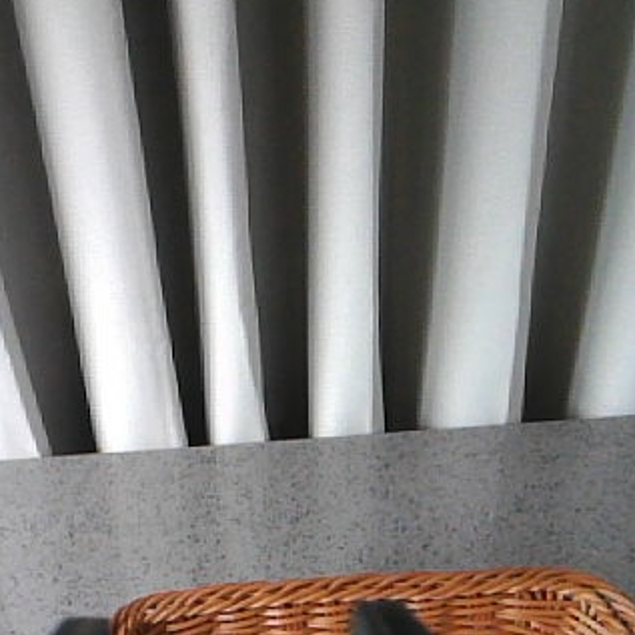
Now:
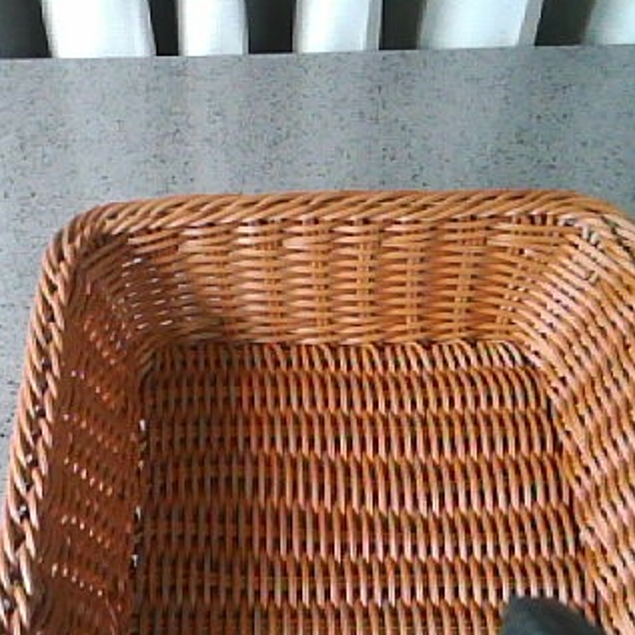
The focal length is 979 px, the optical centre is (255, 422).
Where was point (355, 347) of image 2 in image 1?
out of view
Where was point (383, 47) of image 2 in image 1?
[388, 429]
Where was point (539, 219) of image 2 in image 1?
[540, 595]
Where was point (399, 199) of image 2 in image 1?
[410, 580]
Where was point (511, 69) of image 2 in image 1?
[503, 444]
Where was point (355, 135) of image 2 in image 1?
[369, 509]
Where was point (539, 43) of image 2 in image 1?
[526, 419]
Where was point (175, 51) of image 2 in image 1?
[204, 441]
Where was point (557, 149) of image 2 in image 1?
[553, 516]
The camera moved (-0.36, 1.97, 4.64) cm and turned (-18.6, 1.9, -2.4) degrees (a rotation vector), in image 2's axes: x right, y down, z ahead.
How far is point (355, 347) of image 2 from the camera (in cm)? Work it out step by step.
Same point in image 1: out of view, so can't triangulate
Estimated depth ≈ 43.5 cm
